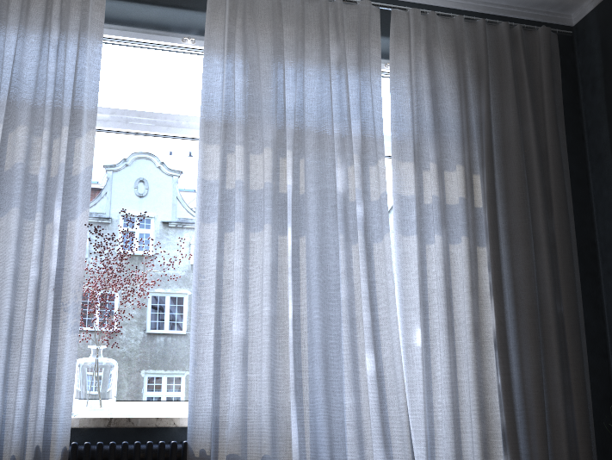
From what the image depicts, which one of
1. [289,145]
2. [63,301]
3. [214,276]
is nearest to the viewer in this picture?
[63,301]

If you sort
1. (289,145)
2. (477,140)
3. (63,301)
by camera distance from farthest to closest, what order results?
(477,140)
(289,145)
(63,301)

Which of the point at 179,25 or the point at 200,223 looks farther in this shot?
the point at 179,25

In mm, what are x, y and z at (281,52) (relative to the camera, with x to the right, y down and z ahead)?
(-113, -805, 3465)

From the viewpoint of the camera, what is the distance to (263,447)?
304cm

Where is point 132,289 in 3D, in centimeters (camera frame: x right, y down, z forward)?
(-78, 27, 346)

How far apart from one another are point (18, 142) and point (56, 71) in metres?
0.34

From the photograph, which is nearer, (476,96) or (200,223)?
(200,223)

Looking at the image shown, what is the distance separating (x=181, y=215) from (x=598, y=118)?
2203 mm

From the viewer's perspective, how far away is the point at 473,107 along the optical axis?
146 inches

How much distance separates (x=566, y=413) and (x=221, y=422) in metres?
1.53

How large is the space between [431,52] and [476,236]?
3.05 feet

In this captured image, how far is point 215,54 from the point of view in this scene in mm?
3434

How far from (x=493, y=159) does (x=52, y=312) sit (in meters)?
2.08

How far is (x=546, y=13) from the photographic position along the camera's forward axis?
4.16 meters

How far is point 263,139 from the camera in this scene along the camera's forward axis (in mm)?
3383

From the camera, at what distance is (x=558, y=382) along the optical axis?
11.1 feet

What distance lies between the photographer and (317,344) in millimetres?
3200

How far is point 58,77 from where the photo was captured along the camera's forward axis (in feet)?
10.4

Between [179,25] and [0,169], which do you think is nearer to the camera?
[0,169]

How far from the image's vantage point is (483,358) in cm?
334

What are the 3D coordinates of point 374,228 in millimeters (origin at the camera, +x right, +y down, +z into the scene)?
(299, -6, 3346)

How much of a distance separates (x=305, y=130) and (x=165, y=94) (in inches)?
30.5
